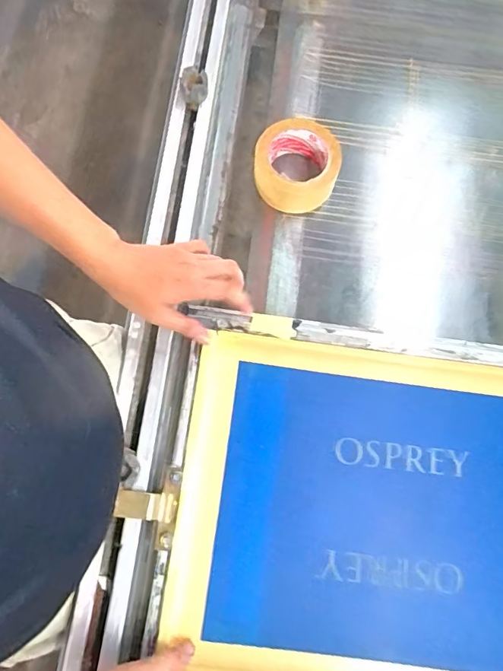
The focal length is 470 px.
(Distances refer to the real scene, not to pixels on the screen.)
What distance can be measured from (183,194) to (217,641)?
0.518 meters

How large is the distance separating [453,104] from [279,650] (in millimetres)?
724

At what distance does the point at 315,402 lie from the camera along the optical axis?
1.821ft

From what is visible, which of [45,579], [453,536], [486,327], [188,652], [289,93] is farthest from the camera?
[289,93]

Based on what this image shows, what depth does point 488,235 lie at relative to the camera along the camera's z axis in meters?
0.623

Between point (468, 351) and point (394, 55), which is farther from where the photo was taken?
point (394, 55)

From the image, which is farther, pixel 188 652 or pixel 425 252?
pixel 425 252

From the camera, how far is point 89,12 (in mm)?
1637

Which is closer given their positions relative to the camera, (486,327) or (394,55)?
(486,327)

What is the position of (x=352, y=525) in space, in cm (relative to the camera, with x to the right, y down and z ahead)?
(11.1, 21.0, 51.9)

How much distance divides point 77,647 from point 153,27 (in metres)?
1.745

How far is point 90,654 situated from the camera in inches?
18.81

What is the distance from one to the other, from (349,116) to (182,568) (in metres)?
0.610

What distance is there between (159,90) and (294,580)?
5.203ft

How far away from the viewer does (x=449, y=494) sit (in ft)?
1.718

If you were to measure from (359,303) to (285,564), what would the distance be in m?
0.314

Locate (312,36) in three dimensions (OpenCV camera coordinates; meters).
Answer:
(0.091, -0.446, 0.699)

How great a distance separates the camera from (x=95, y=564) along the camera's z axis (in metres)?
0.483

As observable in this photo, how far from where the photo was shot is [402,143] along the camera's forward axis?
2.132ft

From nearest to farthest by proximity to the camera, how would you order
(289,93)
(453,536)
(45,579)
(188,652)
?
(45,579), (188,652), (453,536), (289,93)

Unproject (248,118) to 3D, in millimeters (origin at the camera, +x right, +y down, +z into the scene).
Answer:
(-11, -667, 1441)

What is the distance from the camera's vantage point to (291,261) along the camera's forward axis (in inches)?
23.94

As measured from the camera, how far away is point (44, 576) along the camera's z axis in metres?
0.312
